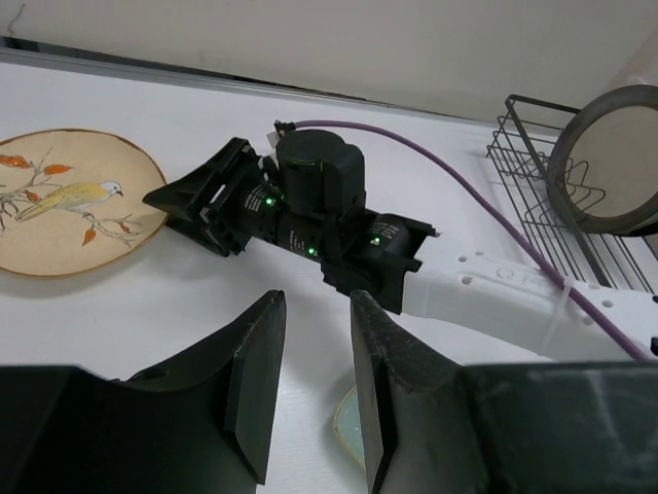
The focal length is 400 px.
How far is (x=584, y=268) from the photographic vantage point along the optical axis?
635mm

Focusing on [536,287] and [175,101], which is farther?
[175,101]

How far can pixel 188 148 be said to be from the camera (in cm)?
53.1

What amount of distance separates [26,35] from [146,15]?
0.539ft

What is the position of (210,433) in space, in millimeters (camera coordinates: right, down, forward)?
(-19, 29, 63)

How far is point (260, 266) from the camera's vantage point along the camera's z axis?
1.522 ft

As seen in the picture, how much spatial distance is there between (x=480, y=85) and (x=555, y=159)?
0.651 feet

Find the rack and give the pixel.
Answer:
(529, 154)

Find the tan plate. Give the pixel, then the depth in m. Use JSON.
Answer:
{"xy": [62, 201], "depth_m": 0.423}

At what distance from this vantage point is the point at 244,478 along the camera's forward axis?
0.283 feet

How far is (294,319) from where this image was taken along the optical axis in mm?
439

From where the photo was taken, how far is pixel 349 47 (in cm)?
65.1

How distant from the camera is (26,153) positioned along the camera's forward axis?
43.9 centimetres

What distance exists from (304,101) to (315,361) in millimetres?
437

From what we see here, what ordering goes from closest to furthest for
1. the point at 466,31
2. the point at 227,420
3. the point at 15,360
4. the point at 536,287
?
the point at 227,420 < the point at 536,287 < the point at 15,360 < the point at 466,31

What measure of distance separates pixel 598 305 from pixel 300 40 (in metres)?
0.56

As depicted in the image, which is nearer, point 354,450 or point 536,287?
point 536,287

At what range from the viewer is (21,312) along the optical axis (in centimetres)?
36.2

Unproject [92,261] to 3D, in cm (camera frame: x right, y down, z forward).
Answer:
(-23.7, 0.9, 39.5)
